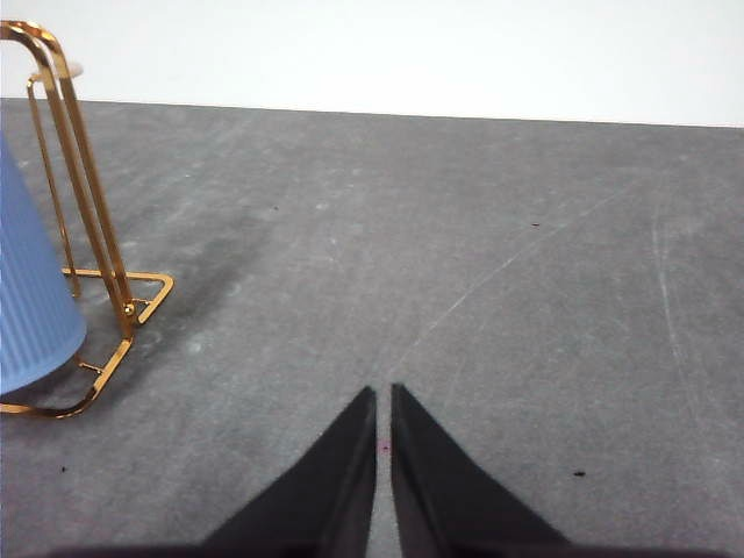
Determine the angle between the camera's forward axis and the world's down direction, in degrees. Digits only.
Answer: 56
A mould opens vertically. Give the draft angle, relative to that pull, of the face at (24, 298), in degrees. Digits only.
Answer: 2
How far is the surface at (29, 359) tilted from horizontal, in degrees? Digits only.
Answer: 82
